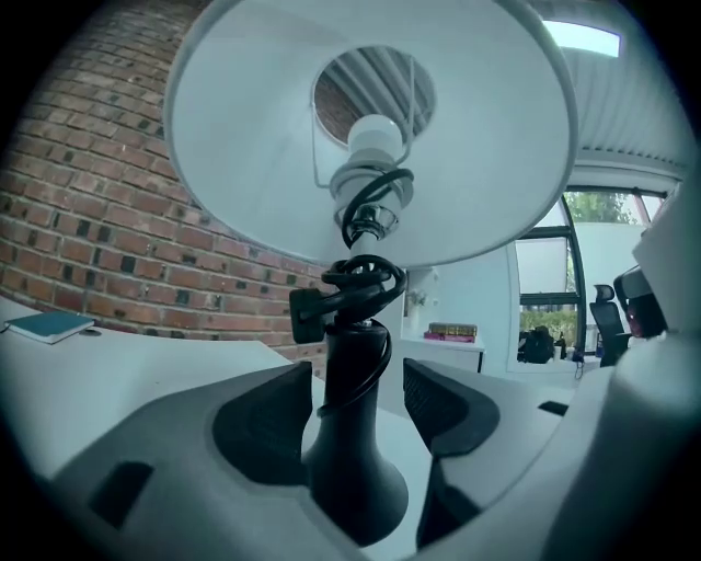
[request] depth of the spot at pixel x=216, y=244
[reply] 42.3 cm
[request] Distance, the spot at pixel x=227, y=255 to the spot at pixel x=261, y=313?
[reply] 23.1 cm
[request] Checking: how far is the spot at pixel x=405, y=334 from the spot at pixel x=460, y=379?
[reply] 80.6 cm
